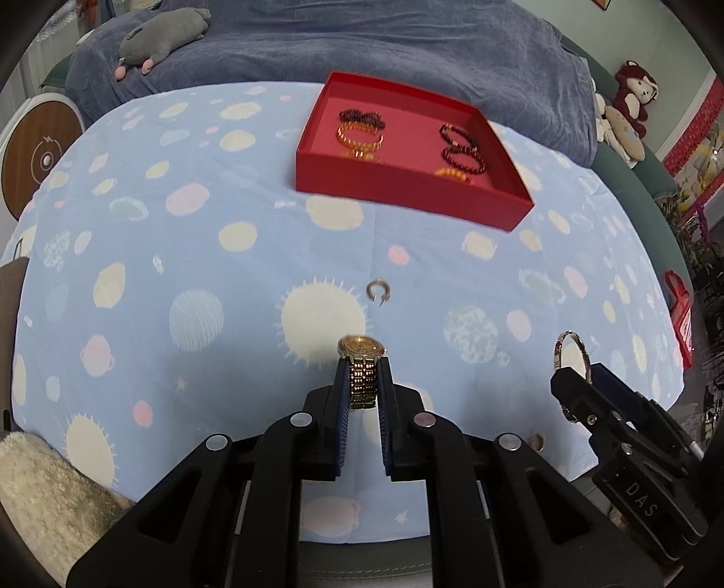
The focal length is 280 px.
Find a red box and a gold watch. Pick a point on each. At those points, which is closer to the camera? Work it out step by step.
Red box: at (401, 176), depth ≈ 22.7 cm
Gold watch: at (363, 352), depth ≈ 12.6 cm
Depths: 12.6 < 22.7
Answer: gold watch
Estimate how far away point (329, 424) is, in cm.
7.5
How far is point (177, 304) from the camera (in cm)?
17.8
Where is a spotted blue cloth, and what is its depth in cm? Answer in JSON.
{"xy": [192, 292], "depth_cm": 18.5}
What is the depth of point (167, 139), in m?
0.264
